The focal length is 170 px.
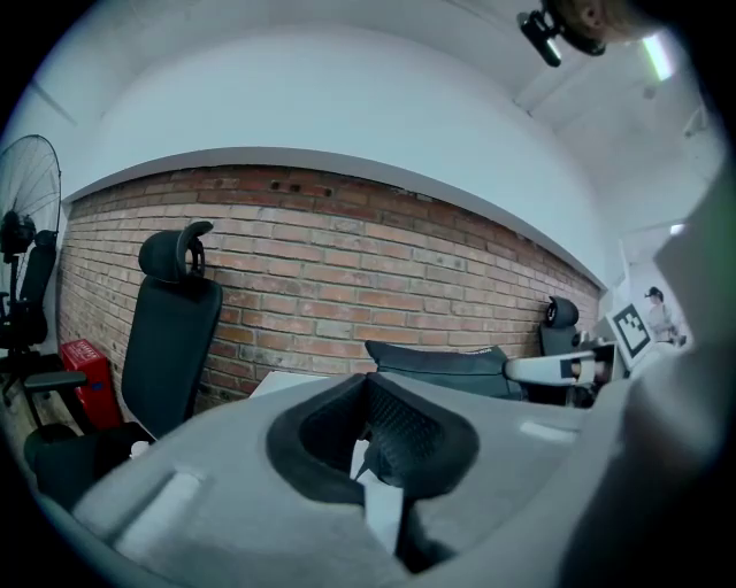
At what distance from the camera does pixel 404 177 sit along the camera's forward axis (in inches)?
19.65

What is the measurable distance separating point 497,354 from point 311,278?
0.536 metres

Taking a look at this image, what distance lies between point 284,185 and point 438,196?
559mm

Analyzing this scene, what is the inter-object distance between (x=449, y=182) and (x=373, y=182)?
0.270 meters

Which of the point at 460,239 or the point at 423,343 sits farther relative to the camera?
the point at 460,239

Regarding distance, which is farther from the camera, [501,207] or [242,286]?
[501,207]

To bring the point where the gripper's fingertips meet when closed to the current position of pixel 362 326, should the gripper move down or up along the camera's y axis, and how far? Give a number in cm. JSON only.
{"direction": "down", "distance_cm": 5.9}

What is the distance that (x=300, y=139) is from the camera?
393 mm

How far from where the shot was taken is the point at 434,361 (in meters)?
0.267

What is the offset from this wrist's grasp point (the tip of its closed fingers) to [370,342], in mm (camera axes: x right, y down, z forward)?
(-4, 30, 169)

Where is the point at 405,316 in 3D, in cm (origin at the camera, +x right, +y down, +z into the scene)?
(12.8, 8.4, 58.7)

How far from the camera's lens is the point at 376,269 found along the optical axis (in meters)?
0.574

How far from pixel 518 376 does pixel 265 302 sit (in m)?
0.607

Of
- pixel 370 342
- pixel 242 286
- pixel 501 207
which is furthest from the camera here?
pixel 501 207

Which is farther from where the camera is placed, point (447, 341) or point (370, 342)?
point (447, 341)

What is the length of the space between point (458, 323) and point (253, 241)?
2.606 feet

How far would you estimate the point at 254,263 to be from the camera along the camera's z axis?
497mm

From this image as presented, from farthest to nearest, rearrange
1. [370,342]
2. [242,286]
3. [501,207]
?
1. [501,207]
2. [242,286]
3. [370,342]

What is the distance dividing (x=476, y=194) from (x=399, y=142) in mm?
316

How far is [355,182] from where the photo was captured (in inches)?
22.42

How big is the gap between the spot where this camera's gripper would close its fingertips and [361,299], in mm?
451

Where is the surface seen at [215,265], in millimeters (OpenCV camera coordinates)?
(-510, -88, 467)

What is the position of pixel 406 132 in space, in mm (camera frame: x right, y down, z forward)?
(128, -536, 452)

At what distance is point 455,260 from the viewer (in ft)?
2.095

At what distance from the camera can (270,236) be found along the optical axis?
1.673ft

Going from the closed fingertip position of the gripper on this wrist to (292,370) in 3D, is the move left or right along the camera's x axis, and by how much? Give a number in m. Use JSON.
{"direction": "left", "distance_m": 0.251}

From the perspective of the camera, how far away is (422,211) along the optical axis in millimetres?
617
